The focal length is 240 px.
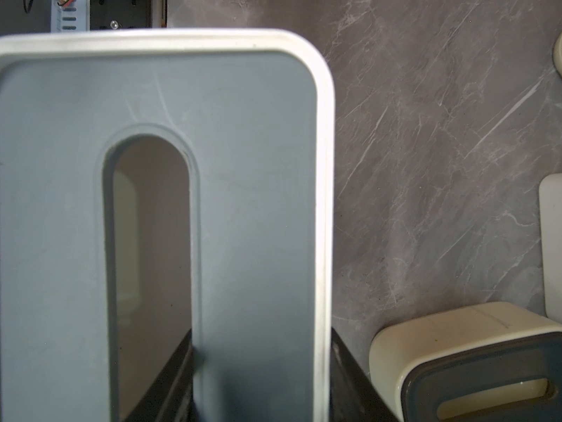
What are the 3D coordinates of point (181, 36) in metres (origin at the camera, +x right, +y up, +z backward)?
(-0.032, 0.053, -0.073)

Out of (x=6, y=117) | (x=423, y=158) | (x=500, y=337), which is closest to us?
(x=6, y=117)

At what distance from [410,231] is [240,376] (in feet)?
0.969

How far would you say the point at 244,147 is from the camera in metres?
0.081

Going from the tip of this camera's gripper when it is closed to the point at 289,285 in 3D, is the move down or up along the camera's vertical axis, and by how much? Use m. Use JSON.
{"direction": "up", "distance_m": 0.024}

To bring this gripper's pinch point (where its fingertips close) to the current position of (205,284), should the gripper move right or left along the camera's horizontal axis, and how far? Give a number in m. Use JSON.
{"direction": "left", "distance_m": 0.020}

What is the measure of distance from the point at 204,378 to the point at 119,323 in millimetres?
37

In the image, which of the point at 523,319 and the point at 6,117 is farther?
the point at 523,319

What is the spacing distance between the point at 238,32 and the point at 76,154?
0.224 ft

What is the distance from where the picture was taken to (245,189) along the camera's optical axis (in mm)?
82

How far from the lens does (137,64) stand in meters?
0.076

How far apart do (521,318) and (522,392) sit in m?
0.068

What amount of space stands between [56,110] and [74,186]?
0.025 meters

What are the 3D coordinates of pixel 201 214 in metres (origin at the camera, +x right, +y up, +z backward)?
(-0.028, -0.001, -0.081)

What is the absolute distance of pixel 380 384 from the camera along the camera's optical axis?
28.2 centimetres

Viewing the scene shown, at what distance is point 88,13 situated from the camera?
26.7 cm

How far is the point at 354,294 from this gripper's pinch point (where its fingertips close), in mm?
247

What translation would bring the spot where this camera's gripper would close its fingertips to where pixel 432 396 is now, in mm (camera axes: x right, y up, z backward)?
(158, -125, -159)

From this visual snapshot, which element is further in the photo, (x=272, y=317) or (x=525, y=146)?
(x=525, y=146)

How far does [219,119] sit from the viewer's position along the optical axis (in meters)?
0.079

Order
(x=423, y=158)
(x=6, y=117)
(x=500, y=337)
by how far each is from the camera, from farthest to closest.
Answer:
(x=423, y=158), (x=500, y=337), (x=6, y=117)

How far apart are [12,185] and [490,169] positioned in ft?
1.449

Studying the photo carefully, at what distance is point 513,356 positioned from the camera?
0.262m

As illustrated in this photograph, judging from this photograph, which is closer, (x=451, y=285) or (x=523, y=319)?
(x=523, y=319)

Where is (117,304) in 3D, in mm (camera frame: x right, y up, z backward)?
(-61, -32, -83)

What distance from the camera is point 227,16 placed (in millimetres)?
290

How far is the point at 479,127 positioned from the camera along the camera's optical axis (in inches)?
12.71
